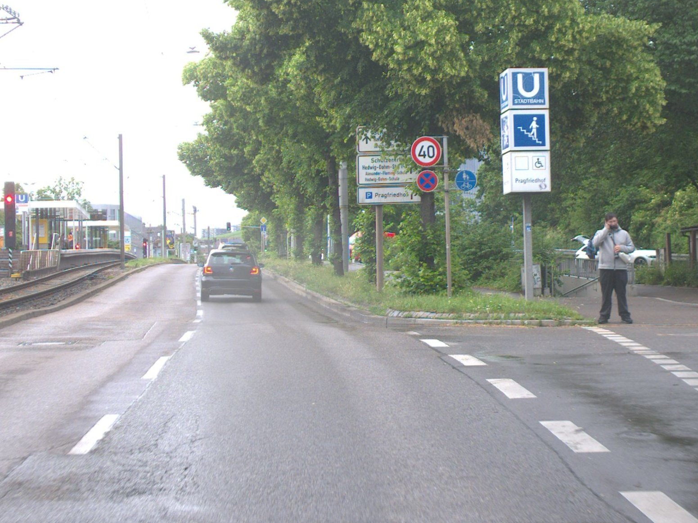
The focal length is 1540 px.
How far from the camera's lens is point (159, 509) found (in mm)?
8406

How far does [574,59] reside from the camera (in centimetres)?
3040

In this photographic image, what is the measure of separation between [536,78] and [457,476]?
58.4 ft

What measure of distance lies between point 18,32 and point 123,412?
96.9 feet

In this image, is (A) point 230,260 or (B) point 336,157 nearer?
(A) point 230,260

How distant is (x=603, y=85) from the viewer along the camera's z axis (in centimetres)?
3133

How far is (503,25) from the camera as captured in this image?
99.4 feet

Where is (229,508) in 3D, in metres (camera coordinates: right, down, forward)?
(-0.67, 1.37, 8.58)

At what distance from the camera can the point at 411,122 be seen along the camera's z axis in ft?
108

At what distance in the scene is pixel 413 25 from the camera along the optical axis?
30.1m

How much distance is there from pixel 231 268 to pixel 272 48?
28.4ft

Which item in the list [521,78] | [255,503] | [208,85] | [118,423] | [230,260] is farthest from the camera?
[208,85]

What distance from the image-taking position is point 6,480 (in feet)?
31.1

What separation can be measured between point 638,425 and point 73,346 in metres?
10.4

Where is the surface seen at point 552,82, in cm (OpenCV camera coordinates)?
(353, -308, 2673)

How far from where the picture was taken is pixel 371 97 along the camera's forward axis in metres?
32.8

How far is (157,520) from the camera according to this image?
815cm

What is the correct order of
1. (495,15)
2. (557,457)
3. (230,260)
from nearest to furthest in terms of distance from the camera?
(557,457), (495,15), (230,260)

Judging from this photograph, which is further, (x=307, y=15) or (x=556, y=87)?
(x=307, y=15)

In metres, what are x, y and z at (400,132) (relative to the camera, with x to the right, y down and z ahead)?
(1.14, -2.83, 34.12)

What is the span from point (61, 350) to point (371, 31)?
1365 centimetres

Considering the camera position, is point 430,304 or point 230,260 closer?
point 430,304

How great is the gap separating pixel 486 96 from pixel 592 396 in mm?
19329
